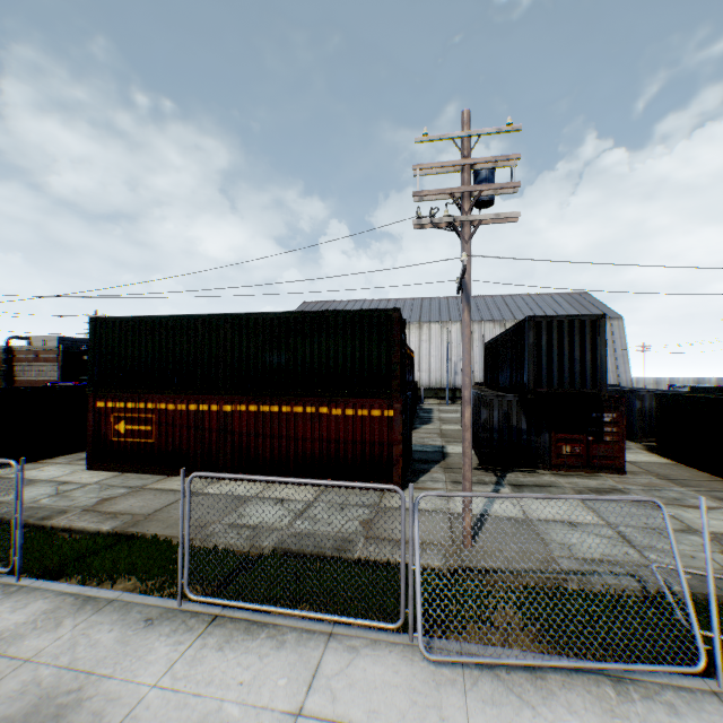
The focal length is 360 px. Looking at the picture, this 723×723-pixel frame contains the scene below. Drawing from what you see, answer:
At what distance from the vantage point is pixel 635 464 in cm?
1554

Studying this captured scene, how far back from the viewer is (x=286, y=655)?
193 inches

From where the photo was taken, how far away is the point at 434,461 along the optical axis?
15906 millimetres

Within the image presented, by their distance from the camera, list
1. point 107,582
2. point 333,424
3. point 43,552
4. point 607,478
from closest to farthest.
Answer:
point 107,582
point 43,552
point 333,424
point 607,478

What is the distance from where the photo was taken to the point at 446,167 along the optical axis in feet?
28.0

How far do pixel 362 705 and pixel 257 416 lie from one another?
9.65 metres

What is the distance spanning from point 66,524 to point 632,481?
17.6m

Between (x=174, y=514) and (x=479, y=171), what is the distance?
11.7 meters

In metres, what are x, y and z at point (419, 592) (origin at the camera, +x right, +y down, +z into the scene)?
(0.80, 3.16, 4.95)

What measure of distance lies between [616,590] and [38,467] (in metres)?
19.3

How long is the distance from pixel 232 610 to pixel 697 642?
6499 millimetres

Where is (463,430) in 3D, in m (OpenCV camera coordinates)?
(2.29, 1.56, 8.09)

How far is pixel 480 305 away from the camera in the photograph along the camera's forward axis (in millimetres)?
56438

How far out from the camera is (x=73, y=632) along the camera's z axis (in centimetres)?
532

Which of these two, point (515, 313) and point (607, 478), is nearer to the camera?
point (607, 478)

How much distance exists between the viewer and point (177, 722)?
395 centimetres

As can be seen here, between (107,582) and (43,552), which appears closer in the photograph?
(107,582)

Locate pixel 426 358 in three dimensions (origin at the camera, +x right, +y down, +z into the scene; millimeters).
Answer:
(9063, -394, 50438)

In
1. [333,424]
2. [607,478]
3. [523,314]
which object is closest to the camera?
[333,424]

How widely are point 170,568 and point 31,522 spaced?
508 cm

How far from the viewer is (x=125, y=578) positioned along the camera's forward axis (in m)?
7.09

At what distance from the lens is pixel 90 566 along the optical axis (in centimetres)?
730

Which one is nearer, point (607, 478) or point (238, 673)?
point (238, 673)
